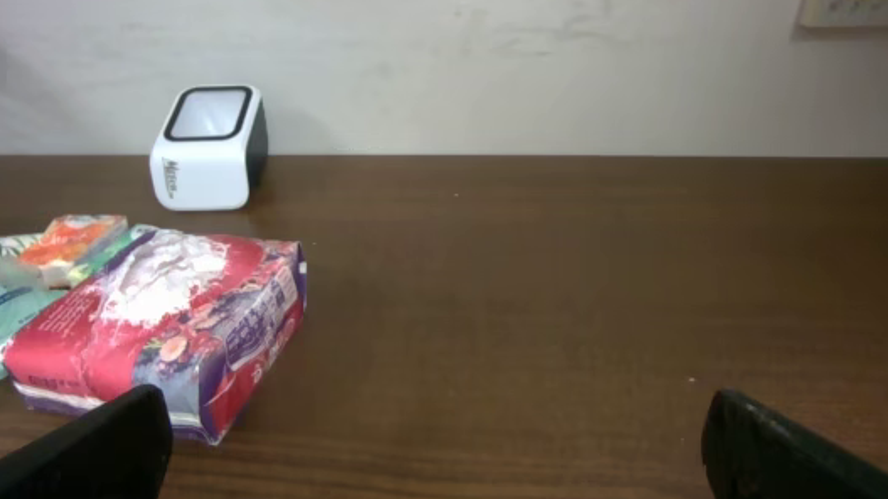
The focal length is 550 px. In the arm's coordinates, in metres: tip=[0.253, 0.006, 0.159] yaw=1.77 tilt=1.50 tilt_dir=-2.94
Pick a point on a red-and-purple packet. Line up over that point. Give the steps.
Red-and-purple packet: at (177, 321)
Where the gripper would land: below the image
Offset right in the image ≈ -0.143 m
Offset up in the image ≈ 0.161 m
Image right, in the arm's axes = (cos(yaw), sin(yaw)) = (cos(1.77), sin(1.77)) = (-0.198, 0.980)
Image up, in the arm's axes = (-sin(yaw), cos(yaw)) = (-0.980, -0.198)
Move = offset right × image right + offset up × image up = -0.143 × (-0.198, 0.980) + 0.161 × (-0.980, -0.198) = (-0.129, -0.172) m
Goal = tip + move = (0.253, 0.006) + (-0.129, -0.172) = (0.124, -0.166) m
Length of the move = √((-0.129)² + (-0.172)²) = 0.215 m
Lined up to begin with (within 0.02 m)? 0.215 ≥ 0.02, so no
